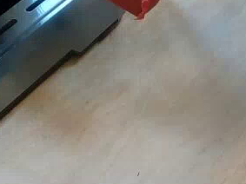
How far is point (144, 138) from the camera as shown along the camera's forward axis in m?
0.408

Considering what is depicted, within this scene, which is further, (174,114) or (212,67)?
(212,67)

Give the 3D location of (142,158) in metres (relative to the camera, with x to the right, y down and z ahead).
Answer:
(0.015, 0.050, 0.396)

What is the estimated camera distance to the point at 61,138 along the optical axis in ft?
1.307

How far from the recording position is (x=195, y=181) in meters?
0.388

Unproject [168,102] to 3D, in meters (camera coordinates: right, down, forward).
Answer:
(0.037, 0.009, 0.435)

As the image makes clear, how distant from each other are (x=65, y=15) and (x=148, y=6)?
145mm

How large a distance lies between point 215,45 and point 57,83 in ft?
0.494

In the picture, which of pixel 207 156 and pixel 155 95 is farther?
pixel 155 95

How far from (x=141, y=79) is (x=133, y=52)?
0.033 m

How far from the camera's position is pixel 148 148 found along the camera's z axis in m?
0.402

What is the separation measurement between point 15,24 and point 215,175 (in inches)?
7.33

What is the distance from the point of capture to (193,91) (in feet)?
1.465

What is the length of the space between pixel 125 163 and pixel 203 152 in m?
0.062

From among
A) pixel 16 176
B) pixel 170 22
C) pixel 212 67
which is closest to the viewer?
pixel 16 176

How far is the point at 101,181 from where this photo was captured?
378 mm

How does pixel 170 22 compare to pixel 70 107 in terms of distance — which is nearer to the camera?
pixel 70 107

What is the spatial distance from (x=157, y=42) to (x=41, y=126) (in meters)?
0.142

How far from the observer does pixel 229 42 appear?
0.491m

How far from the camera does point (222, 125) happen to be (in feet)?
1.397

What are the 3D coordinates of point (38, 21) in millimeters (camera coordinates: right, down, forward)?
(-64, -54, 398)

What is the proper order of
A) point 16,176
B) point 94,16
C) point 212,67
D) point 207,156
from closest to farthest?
point 16,176 < point 207,156 < point 94,16 < point 212,67

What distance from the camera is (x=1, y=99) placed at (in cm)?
37.4
